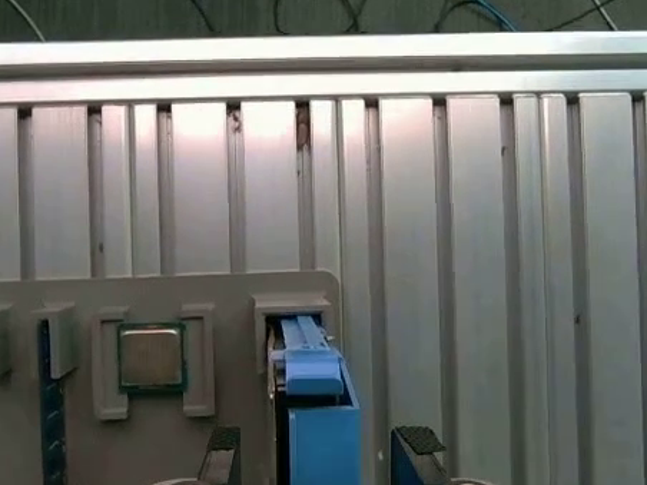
Is the camera more than 60 cm away from pixel (604, 411)? Answer in JSON. -> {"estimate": false}
What distance is pixel (219, 201) from the camera at? Give it in cm. Answer in JSON. -> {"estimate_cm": 32.4}
How far into the scene is pixel (636, 324), counting from the camera? Give it in cm. Answer in JSON. -> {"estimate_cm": 34.8}
How much distance separates the camera from pixel (188, 457)? Give it in cm. Answer in JSON. -> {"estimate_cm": 31.3}
How far is pixel (191, 142) from where the picture was taken? Give it in cm. Answer in JSON. -> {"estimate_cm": 32.2}
How far is pixel (219, 201) located from pixel (188, 457)? Give it in cm. Answer in JSON. -> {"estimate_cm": 14.5}
How far does the camera sit from pixel (597, 259)? Give it in cm. Answer in JSON. -> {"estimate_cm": 34.6}
